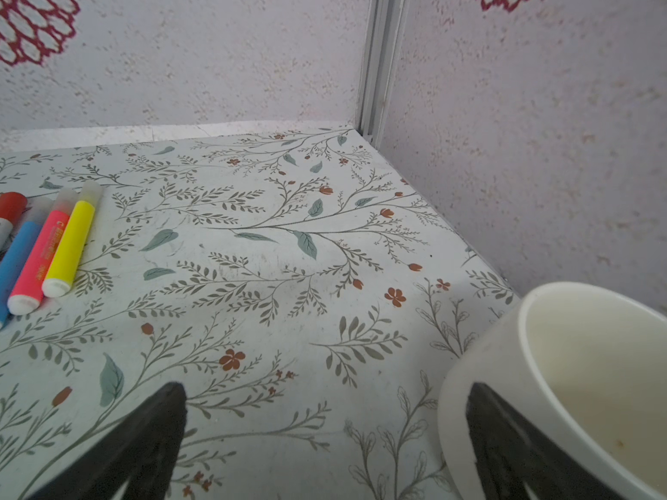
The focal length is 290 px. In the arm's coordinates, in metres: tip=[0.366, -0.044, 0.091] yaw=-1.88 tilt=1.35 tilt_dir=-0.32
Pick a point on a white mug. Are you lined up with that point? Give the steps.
White mug: at (610, 377)
Going straight down, the gripper lands at: (318, 475)
Offset right in the picture ≈ 0.138 m
Offset up in the picture ≈ 0.024 m
Picture right, in the arm's axes = (cos(yaw), sin(yaw)) = (cos(-1.88), sin(-1.88)) = (-0.304, -0.953)
Picture up, in the arm's axes = (-sin(yaw), cos(yaw)) = (0.953, -0.304)
Move = offset right × picture right + offset up × picture up = 0.138 × (-0.304, -0.953) + 0.024 × (0.953, -0.304) = (-0.019, -0.139) m
New position = tip + move = (0.366, -0.044) + (-0.019, -0.139) = (0.347, -0.183) m
Length of the move = √((-0.019)² + (-0.139)²) = 0.140 m
Lined up (within 0.02 m)? 0.140 ≥ 0.02, so no
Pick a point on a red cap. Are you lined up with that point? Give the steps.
Red cap: at (10, 205)
Going straight down, the gripper lands at: (318, 475)
Offset right in the picture ≈ -0.278 m
Offset up in the picture ≈ 0.177 m
Picture right, in the arm's axes = (cos(yaw), sin(yaw)) = (cos(-1.88), sin(-1.88)) = (-0.304, -0.953)
Picture up, in the arm's axes = (-sin(yaw), cos(yaw)) = (0.953, -0.304)
Move = offset right × picture right + offset up × picture up = -0.278 × (-0.304, -0.953) + 0.177 × (0.953, -0.304) = (0.253, 0.211) m
New position = tip + move = (0.366, -0.044) + (0.253, 0.211) = (0.619, 0.167) m
Length of the move = √(0.253² + 0.211²) = 0.329 m
Lined up (within 0.02 m)? 0.329 ≥ 0.02, so no
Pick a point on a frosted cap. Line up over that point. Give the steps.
Frosted cap: at (90, 192)
Going straight down, the gripper lands at: (318, 475)
Offset right in the picture ≈ -0.234 m
Offset up in the picture ≈ 0.214 m
Picture right, in the arm's axes = (cos(yaw), sin(yaw)) = (cos(-1.88), sin(-1.88)) = (-0.304, -0.953)
Picture up, in the arm's axes = (-sin(yaw), cos(yaw)) = (0.953, -0.304)
Move = offset right × picture right + offset up × picture up = -0.234 × (-0.304, -0.953) + 0.214 × (0.953, -0.304) = (0.275, 0.158) m
New position = tip + move = (0.366, -0.044) + (0.275, 0.158) = (0.641, 0.114) m
Length of the move = √(0.275² + 0.158²) = 0.317 m
Lined up before moving (within 0.02 m)? 0.317 ≥ 0.02, so no
